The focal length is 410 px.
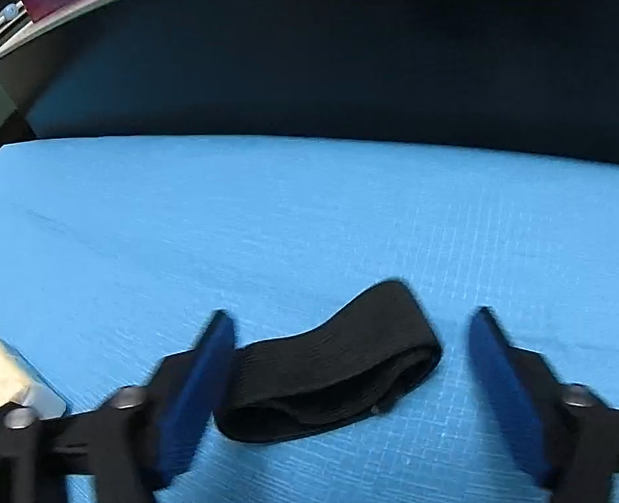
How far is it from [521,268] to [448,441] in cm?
6.4

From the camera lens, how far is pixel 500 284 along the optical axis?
0.416 ft

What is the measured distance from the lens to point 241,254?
0.17 meters

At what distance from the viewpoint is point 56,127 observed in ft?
1.02

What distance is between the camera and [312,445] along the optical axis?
0.12 m

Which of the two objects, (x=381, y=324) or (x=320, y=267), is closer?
(x=381, y=324)

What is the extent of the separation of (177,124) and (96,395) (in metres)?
0.17

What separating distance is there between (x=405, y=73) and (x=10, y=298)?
0.26 m

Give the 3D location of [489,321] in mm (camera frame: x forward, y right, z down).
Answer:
(101, 48, 20)

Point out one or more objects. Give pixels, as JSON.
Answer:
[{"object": "black elastic fabric band", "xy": [339, 377]}]

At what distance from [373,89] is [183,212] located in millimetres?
108

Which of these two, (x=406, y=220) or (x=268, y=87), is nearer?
(x=406, y=220)

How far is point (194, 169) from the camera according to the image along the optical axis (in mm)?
212

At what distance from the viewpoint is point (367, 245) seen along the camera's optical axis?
0.15 meters

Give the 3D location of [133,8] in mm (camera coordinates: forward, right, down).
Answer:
(173, -98, -125)

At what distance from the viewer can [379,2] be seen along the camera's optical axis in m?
0.13

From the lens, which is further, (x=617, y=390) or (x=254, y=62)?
(x=254, y=62)

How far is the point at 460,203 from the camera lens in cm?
14.9
